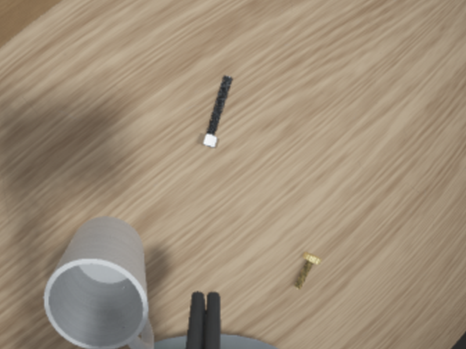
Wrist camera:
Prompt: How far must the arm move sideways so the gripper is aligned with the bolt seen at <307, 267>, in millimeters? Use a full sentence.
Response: The lateral shift required before the jaws line up with the bolt seen at <307, 267> is 88 mm to the right.

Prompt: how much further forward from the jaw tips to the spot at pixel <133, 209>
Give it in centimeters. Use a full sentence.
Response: Only counting the approach direction, the spot at pixel <133, 209> is forward of the fingertip plane by 15.2 cm.

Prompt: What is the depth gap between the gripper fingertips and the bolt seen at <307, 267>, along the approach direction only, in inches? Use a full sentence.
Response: The bolt seen at <307, 267> lies ahead of the gripper tips, along the gripper axis, by 6.2 in.

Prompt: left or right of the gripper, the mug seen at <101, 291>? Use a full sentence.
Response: With the gripper as reference, the mug seen at <101, 291> sits to the left.

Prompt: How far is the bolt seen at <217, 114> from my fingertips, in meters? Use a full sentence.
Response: The bolt seen at <217, 114> sits 0.187 m from the gripper's fingertips.

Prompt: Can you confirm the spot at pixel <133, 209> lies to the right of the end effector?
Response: no

